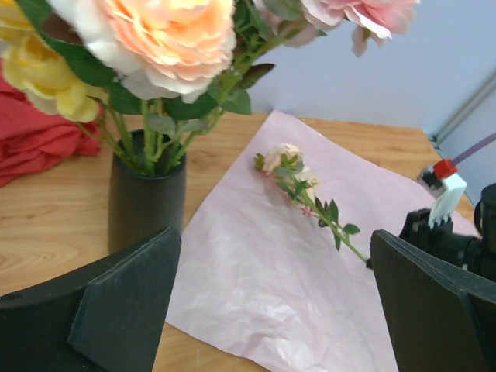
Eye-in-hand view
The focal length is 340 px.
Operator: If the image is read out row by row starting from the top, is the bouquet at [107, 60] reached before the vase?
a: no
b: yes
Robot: b
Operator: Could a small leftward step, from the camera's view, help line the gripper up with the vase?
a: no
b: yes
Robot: b
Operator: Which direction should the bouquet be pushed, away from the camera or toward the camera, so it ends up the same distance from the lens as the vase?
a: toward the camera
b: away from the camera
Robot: b
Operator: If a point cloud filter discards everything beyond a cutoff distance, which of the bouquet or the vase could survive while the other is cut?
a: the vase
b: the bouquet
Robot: b
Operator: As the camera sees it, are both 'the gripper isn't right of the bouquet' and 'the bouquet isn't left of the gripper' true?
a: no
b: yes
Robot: a
